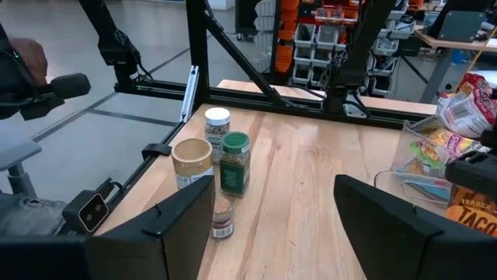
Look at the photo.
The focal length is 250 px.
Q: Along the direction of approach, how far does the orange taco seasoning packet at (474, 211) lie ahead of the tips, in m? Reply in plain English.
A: The forward offset of the orange taco seasoning packet at (474, 211) from the gripper's fingertips along the gripper's axis is 0.130 meters.
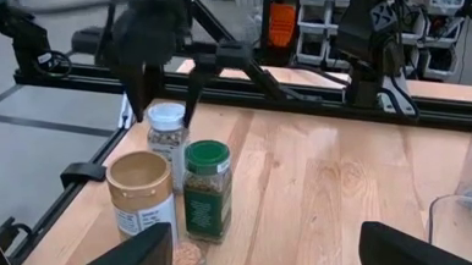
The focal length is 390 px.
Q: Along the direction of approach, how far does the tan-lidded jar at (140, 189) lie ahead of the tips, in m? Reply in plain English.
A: The forward offset of the tan-lidded jar at (140, 189) from the gripper's fingertips along the gripper's axis is 0.218 meters.
